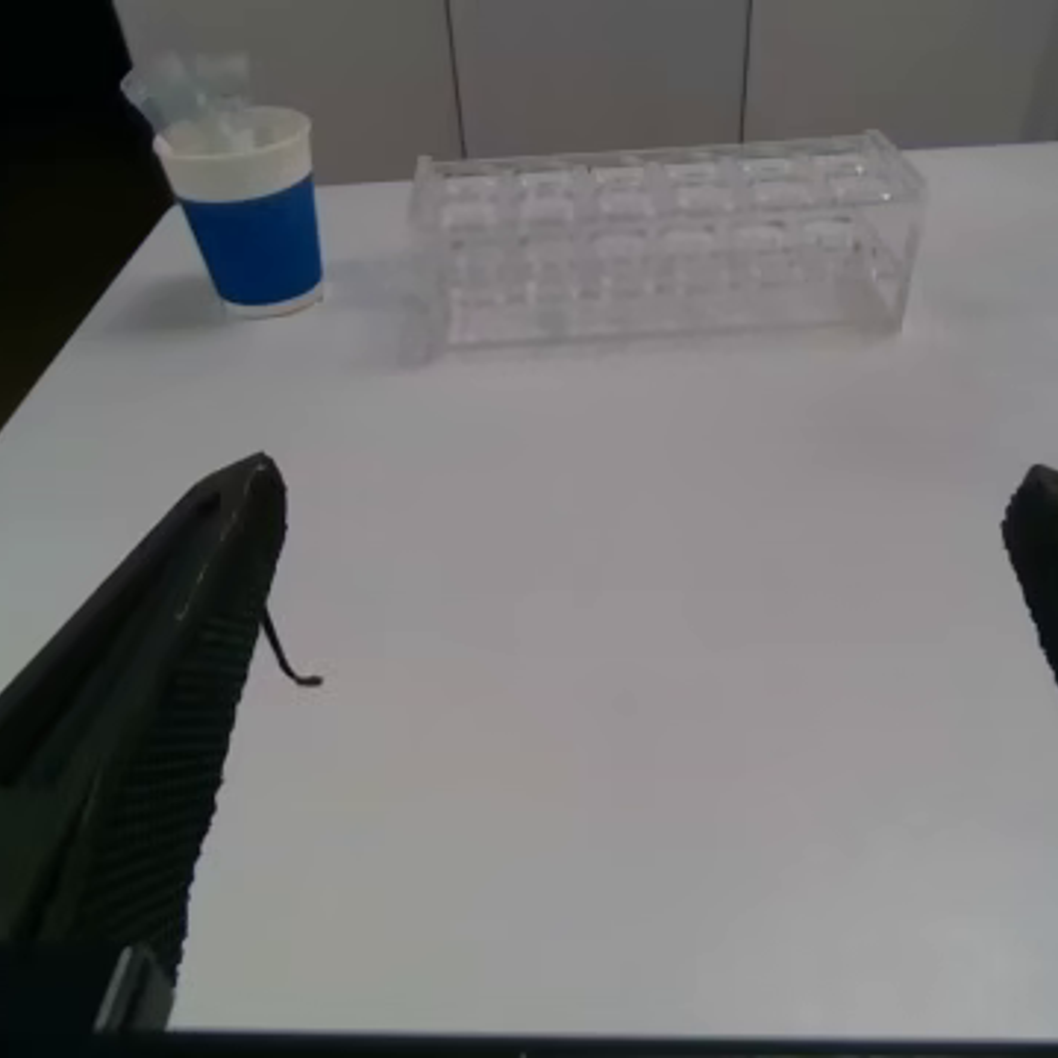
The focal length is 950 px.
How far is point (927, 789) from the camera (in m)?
0.28
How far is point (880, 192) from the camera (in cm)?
44.2
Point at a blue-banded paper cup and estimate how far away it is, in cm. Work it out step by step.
Position in the image: (242, 189)
Endpoints: (237, 152), (280, 313)
Apparent size = sqrt((280 - 237)^2 + (313 - 152)^2) = 167 px
Real size ≈ 8.6 cm
Depth = focal length * real size / apparent size = 950 * 8.6 / 167 = 48.9 cm
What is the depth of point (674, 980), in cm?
24.1
